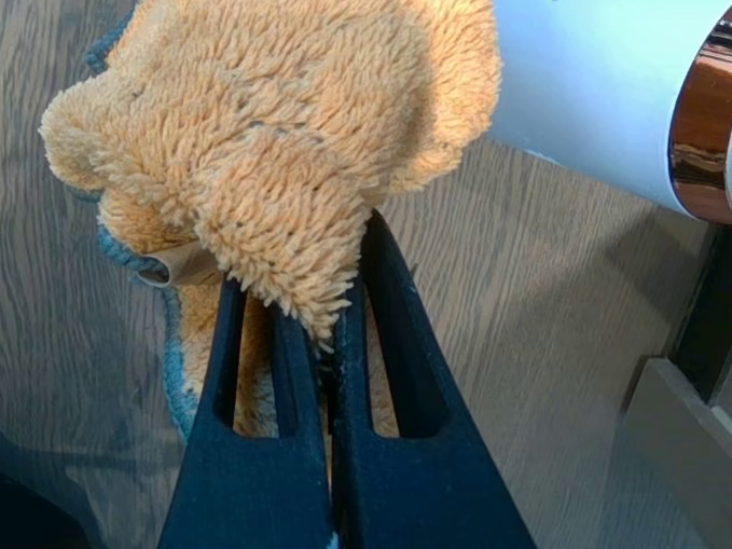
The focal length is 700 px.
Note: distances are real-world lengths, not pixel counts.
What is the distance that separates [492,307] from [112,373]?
254mm

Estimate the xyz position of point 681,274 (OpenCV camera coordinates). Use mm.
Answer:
(194, -1, 472)

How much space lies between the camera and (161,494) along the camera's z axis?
1.612 feet

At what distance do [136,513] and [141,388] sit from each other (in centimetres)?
10.8

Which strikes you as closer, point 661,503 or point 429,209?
point 429,209

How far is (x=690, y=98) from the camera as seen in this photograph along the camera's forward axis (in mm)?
189

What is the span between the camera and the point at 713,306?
1.499 ft

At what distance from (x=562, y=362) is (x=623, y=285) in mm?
66

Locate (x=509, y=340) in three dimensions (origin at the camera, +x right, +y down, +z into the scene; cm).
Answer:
(9.1, 4.3, 48.2)

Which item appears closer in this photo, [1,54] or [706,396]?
[1,54]

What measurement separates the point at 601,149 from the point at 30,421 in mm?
408

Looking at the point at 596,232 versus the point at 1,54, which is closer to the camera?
the point at 1,54

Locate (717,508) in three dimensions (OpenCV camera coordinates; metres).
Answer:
(0.198, 0.134, 0.441)

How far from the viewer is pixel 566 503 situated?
551 millimetres

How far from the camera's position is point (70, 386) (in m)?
0.448

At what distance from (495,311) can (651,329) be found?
10.3 centimetres

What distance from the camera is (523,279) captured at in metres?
0.464

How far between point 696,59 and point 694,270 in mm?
312

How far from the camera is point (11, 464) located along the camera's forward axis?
0.468 metres

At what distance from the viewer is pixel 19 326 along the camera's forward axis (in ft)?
1.397

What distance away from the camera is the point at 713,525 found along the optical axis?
445 mm
